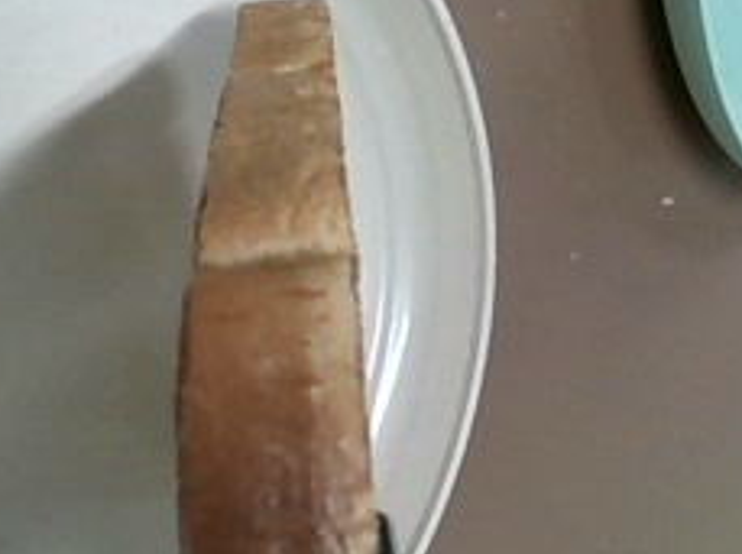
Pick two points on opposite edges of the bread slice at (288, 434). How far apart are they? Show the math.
Actual span ≈ 1.8 cm
Endpoints: (180, 443), (367, 429)
Span in the image = √((367 − 180)² + (443 − 429)²) = 188 px
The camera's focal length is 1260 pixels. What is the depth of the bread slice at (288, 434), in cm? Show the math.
Distance = focal length × actual span / span in the image = 1260 × 1.8 / 188 = 12.1 cm
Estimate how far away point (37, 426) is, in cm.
22.5
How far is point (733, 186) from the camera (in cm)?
44.0
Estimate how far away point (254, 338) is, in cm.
12.0
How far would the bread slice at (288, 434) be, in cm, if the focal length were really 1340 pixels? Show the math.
Distance = focal length × actual span / span in the image = 1340 × 1.8 / 188 = 12.8 cm
